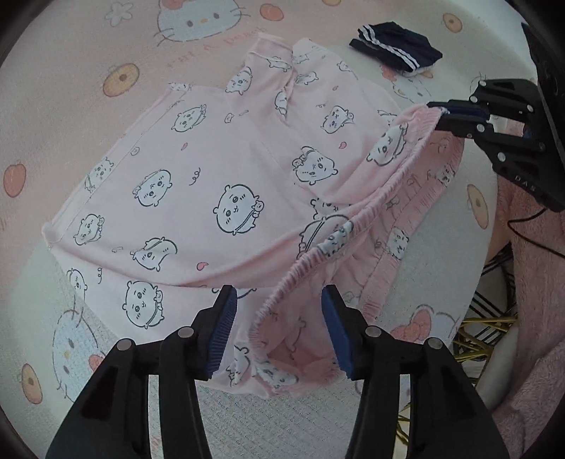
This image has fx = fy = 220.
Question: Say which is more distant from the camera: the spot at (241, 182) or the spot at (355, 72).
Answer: the spot at (355, 72)

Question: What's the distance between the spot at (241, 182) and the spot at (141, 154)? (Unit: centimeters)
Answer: about 11.8 cm

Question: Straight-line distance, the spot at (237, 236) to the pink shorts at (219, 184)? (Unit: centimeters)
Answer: about 4.8 cm

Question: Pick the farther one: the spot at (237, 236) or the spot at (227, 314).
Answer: the spot at (237, 236)

